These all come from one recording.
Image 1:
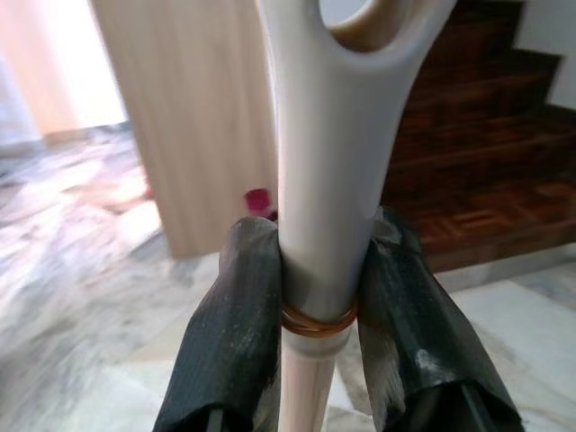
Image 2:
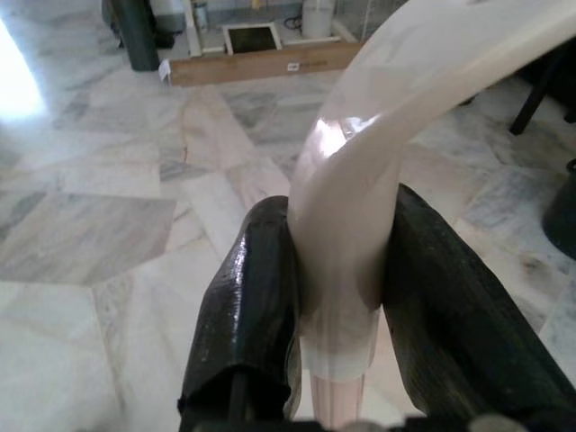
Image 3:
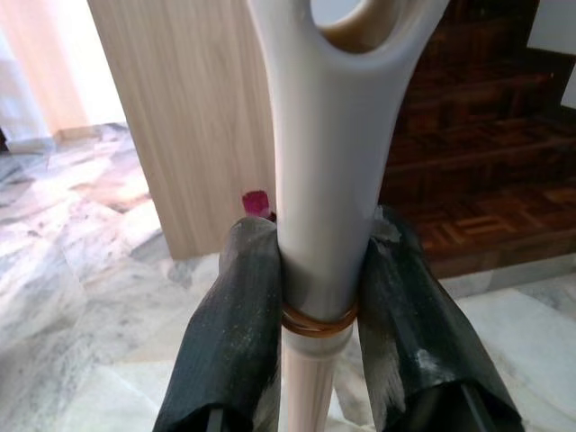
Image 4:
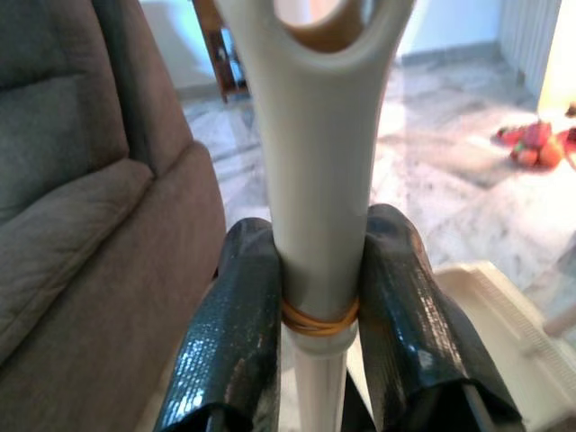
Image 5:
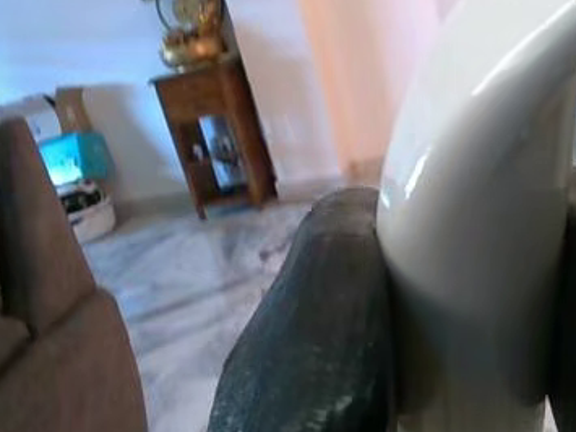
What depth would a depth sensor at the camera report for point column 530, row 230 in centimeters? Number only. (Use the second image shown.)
105.3
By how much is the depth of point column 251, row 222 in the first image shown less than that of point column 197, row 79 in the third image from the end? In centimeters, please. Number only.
99.1
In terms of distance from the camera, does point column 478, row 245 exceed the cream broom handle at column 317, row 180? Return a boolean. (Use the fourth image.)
true
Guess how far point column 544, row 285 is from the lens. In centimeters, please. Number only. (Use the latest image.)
6.9
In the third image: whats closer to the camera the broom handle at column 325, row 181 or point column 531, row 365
broom handle at column 325, row 181
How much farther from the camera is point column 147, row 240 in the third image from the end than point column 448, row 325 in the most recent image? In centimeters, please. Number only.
149.6
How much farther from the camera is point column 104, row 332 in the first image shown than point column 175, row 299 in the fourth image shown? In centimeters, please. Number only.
24.3
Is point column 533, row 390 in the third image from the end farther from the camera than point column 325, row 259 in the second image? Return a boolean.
true
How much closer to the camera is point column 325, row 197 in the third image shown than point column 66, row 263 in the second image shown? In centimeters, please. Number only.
87.5
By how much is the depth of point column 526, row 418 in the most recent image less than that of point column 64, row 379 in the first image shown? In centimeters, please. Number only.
91.9
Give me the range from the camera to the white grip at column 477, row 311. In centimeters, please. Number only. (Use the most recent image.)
6.9
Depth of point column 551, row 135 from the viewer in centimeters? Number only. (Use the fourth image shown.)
134.0
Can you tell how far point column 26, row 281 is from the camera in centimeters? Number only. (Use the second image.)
90.8
